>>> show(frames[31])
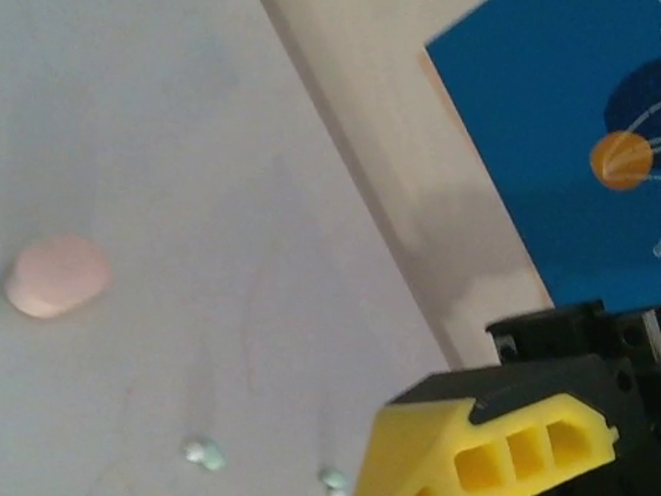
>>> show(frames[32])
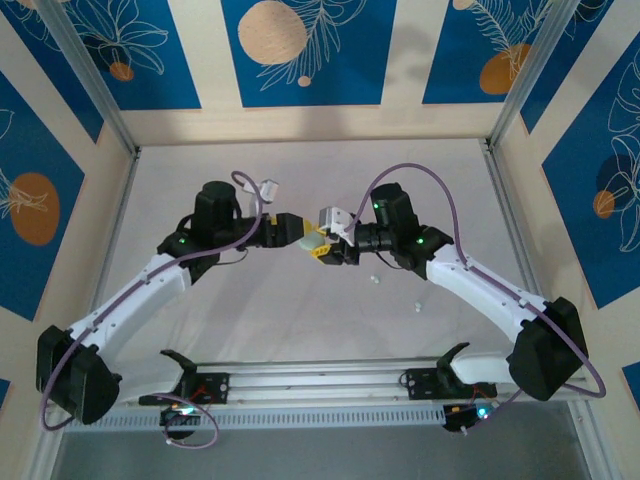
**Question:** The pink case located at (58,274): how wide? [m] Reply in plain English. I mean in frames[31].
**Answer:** The pink case located at (58,274): about 0.042 metres.

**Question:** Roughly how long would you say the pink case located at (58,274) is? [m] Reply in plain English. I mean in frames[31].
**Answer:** It's 0.060 metres long.

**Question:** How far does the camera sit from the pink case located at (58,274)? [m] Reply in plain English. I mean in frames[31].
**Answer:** Looks like 0.344 metres.

